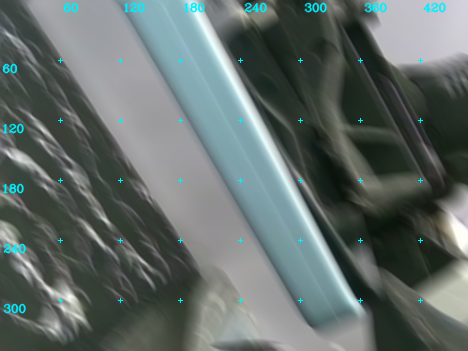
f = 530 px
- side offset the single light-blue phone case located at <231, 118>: Left by 0.8 cm.
